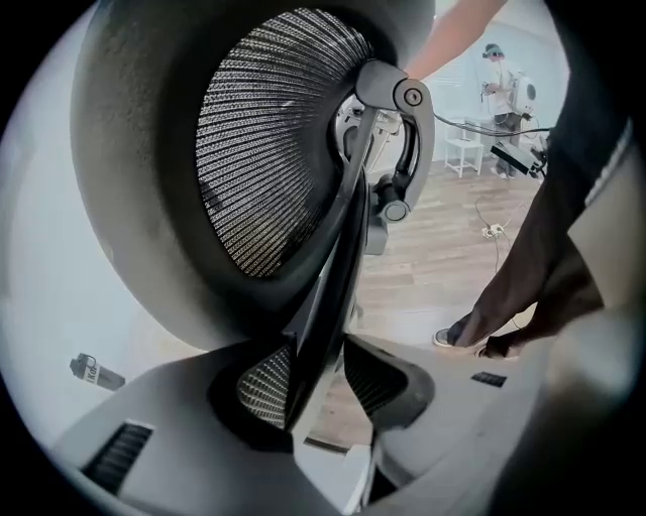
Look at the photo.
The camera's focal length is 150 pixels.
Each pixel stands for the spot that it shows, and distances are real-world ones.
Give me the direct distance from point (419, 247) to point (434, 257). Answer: 16.3 cm
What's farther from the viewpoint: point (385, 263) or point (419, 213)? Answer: point (419, 213)
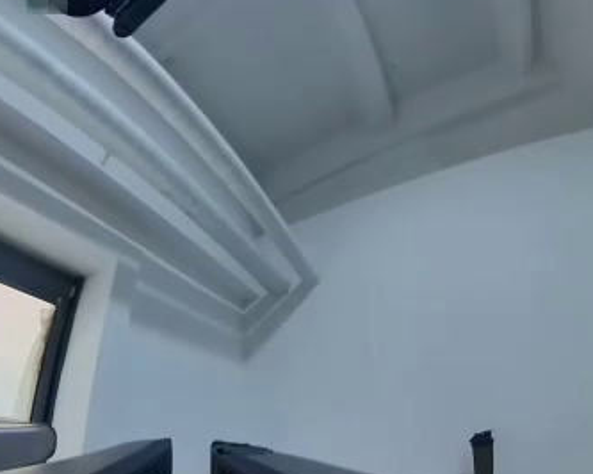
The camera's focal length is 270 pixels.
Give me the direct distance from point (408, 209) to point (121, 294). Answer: 173.4 cm
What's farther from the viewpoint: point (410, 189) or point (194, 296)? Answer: point (410, 189)
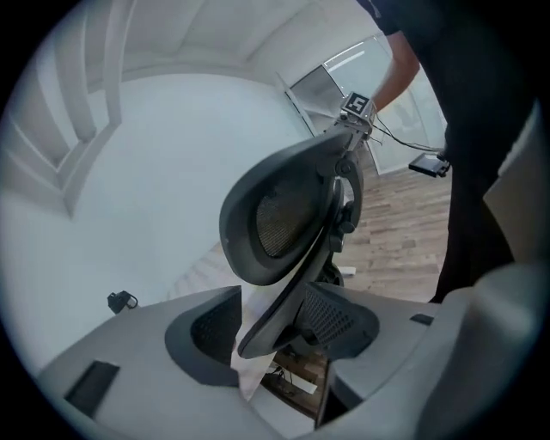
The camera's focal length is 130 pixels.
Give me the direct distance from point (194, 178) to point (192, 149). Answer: 24.6 cm
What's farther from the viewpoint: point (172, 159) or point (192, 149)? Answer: point (192, 149)
